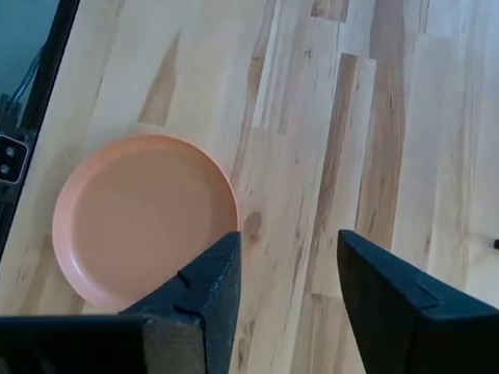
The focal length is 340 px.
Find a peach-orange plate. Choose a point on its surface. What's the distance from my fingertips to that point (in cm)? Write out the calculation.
Where the fingertips would meet: pixel (292, 245), depth ≈ 10.9 cm
Peach-orange plate: pixel (146, 207), depth ≈ 36.1 cm
Ahead = object depth − fingertip depth = 36.1 − 10.9 = 25.2 cm
Right of the fingertips ≈ -13.3 cm
Down from the fingertips ≈ 0.2 cm
Distance = √(ahead² + right² + down²) = √(25.2² + (-13.3)² + 0.2²) = 28.5 cm
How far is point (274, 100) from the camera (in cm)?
38.9
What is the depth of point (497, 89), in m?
0.405
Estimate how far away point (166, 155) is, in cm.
36.9
